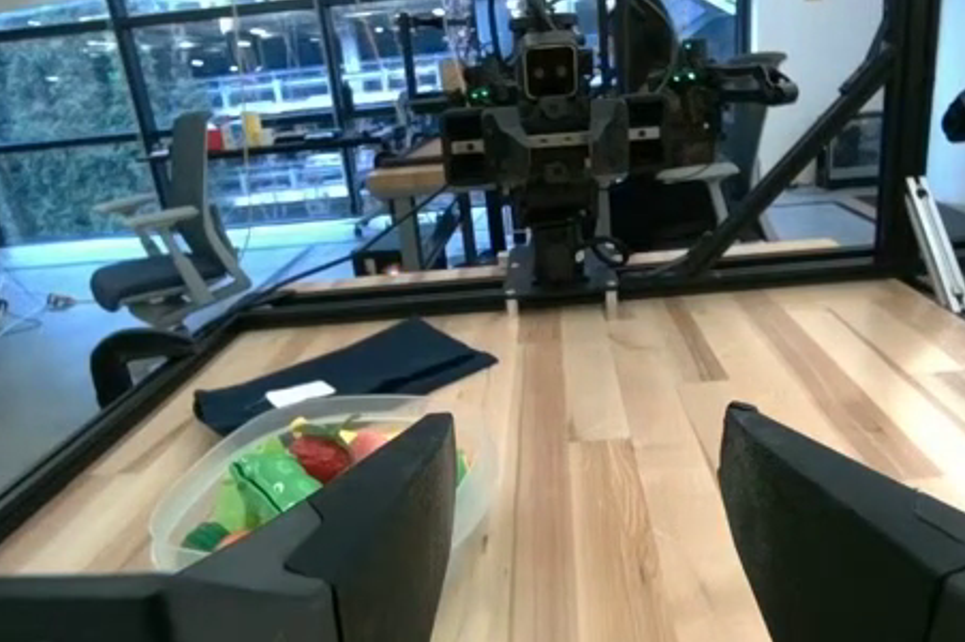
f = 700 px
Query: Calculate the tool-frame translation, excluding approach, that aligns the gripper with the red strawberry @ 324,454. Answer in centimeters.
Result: left 12.6; down 15.9
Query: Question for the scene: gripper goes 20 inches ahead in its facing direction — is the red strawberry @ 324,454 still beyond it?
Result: no
